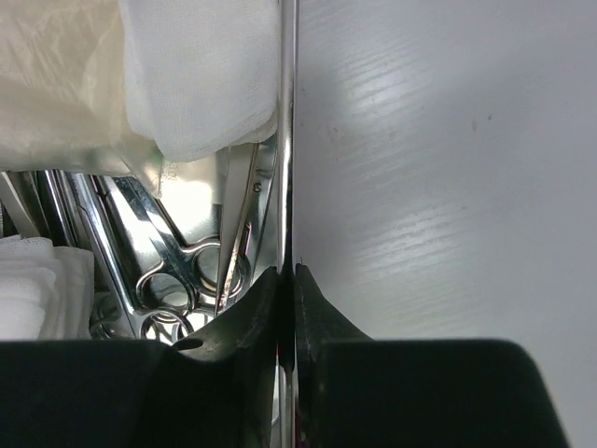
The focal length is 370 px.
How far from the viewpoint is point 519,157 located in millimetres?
159

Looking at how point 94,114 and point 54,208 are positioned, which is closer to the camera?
point 94,114

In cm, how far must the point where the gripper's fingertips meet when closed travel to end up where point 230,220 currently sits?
3.3

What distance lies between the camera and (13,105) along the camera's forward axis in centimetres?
12.7

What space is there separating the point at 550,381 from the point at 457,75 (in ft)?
0.529

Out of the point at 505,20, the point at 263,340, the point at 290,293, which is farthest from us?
the point at 505,20

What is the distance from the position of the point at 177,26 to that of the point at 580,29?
154 mm

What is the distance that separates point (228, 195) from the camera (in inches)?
6.01

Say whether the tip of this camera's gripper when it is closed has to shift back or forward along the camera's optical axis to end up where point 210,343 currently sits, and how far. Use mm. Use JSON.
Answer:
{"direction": "back", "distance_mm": 75}

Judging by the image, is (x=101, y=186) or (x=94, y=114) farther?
(x=101, y=186)

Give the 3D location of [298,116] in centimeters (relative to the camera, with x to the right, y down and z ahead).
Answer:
(-0.1, -4.6, 15.3)

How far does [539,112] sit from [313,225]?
0.350 feet

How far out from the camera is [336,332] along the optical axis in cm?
8.1

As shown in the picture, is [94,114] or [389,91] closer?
[94,114]

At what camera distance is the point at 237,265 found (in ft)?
0.531

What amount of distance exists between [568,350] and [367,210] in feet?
0.420

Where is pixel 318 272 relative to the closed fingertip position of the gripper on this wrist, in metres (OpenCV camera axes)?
(0.014, 0.002, 0.022)

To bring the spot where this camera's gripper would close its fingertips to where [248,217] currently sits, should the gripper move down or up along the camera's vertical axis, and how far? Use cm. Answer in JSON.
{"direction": "up", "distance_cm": 2.3}

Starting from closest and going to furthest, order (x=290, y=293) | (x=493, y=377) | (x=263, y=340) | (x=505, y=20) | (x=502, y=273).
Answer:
(x=493, y=377), (x=263, y=340), (x=290, y=293), (x=505, y=20), (x=502, y=273)

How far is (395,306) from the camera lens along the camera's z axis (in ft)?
0.581

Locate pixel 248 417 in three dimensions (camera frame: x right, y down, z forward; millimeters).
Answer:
(-9, 31, 60)

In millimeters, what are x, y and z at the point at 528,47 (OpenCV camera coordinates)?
(92, -72, 147)

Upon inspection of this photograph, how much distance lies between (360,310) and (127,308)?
0.354 feet

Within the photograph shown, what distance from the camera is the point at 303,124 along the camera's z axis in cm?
15.4

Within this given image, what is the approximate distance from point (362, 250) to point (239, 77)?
0.091 meters

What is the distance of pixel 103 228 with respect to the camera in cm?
15.6

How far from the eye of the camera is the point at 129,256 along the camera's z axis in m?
0.160
